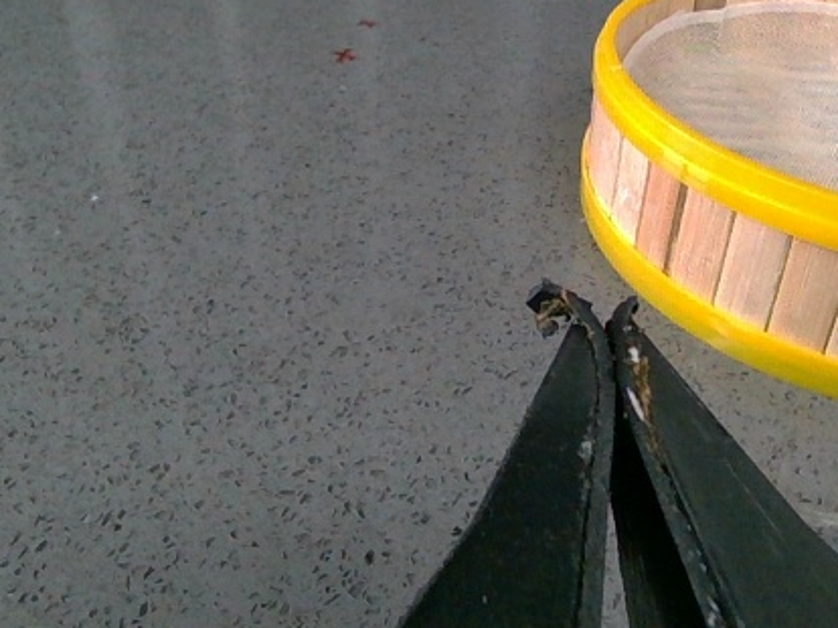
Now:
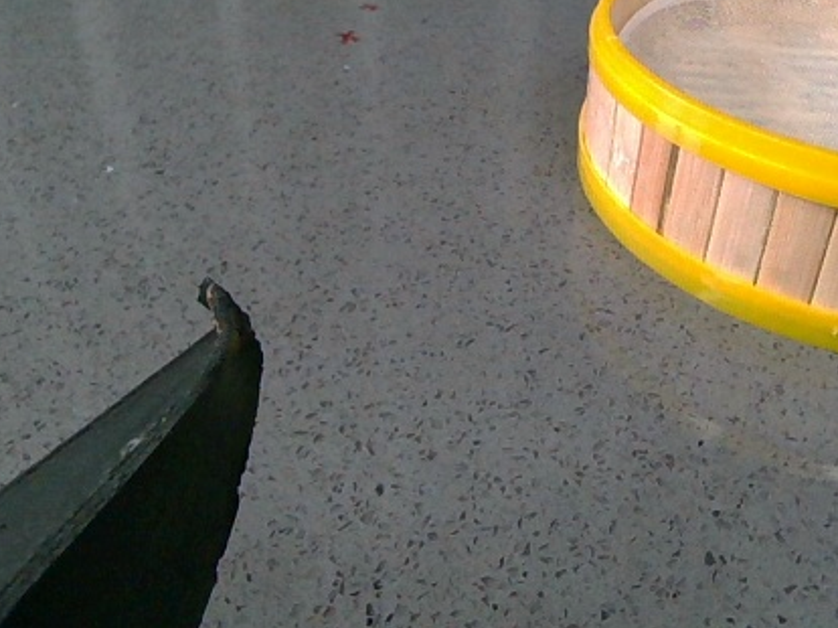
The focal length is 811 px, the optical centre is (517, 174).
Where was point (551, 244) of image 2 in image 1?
[552, 281]
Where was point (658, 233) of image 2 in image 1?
[665, 274]
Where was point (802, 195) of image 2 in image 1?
[817, 242]
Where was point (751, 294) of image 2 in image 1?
[763, 341]
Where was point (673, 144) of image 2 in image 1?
[681, 183]
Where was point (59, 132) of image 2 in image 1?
[44, 157]
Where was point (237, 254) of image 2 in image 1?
[225, 291]
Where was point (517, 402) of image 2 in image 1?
hidden
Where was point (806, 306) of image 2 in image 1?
[820, 355]
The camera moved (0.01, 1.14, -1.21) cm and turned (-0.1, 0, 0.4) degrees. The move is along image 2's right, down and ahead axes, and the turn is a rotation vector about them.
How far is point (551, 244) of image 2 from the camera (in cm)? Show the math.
In image 1: (552, 281)
Lens distortion: small
With the camera's turn undone = (552, 281) rotated by (0.1, 0, -0.4) degrees = (553, 279)
Parallax in y = 279 - 244 = 35 px
Pixels from centre = 279 - 174 = 105 px
Depth = (focal length * move down - pixels from centre * move ahead) / parallax = (811 * 1.14 - 105 * (-1.21)) / 35 = (924.54 - (-127.05)) / 35 = 1051.59 / 35 = 30.0 cm
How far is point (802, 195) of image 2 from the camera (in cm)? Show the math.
In image 1: (817, 242)
Lens distortion: small
With the camera's turn undone = (817, 242) rotated by (0.1, 0, -0.4) degrees = (817, 238)
Parallax in y = 238 - 195 = 43 px
Pixels from centre = 238 - 174 = 64 px
Depth = (focal length * move down - pixels from centre * move ahead) / parallax = (811 * 1.14 - 64 * (-1.21)) / 43 = (924.54 - (-77.44)) / 43 = 1001.98 / 43 = 23.3 cm
